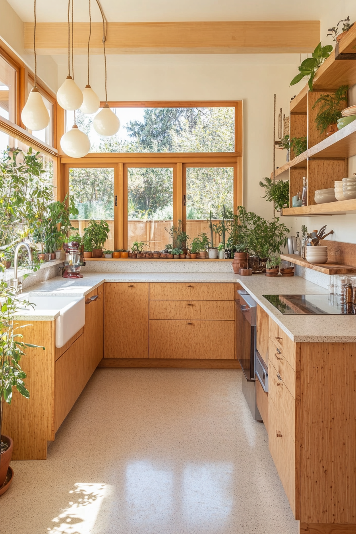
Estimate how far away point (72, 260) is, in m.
4.230
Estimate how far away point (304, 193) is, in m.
3.232
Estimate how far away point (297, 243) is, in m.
4.262
